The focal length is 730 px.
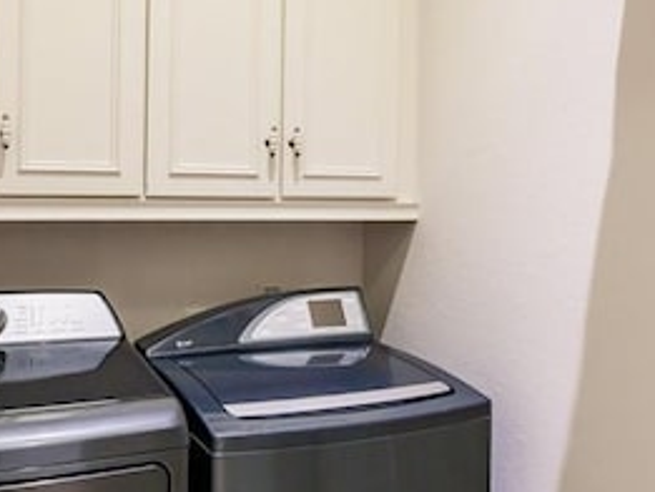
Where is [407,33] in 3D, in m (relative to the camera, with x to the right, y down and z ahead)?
(0.20, -0.54, 1.84)

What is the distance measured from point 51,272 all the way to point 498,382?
110cm

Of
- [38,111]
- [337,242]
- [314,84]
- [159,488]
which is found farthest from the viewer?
[337,242]

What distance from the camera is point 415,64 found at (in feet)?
6.08

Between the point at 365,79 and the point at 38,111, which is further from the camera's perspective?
the point at 365,79

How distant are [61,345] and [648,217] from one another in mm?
1154

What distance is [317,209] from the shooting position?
1.78 metres

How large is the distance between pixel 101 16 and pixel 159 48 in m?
0.14

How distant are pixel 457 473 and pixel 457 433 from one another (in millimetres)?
78

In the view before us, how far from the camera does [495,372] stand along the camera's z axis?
5.34 ft

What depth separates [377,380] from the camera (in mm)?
1542

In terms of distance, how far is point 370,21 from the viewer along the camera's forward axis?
1.79 metres

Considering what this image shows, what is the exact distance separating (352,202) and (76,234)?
2.33 feet

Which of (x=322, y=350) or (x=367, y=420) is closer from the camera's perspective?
(x=367, y=420)

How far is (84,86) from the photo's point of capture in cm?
150

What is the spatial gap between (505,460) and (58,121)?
1179 mm

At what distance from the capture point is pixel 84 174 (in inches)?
59.5

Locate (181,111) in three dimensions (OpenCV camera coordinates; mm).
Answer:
(-331, -304, 1597)

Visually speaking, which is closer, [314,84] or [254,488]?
[254,488]

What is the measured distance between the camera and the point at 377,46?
1.81m

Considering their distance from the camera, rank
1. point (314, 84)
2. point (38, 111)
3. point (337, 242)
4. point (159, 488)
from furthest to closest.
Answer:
point (337, 242) → point (314, 84) → point (38, 111) → point (159, 488)

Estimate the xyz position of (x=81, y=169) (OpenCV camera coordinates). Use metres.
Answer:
(-0.53, -0.17, 1.51)

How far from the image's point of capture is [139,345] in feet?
5.43
